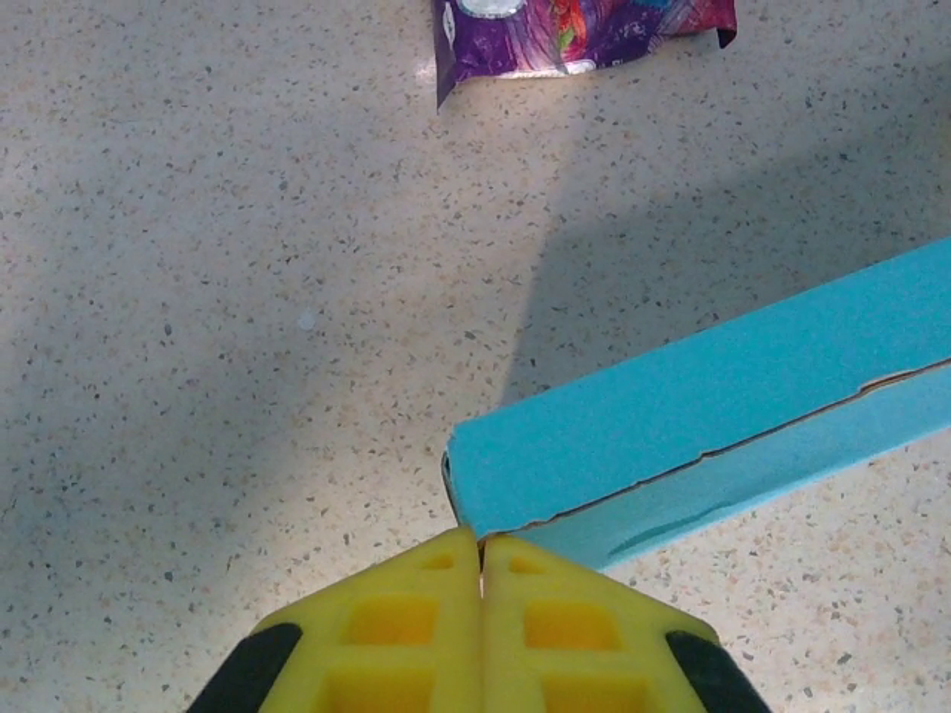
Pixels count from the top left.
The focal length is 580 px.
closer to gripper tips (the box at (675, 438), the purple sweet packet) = the box
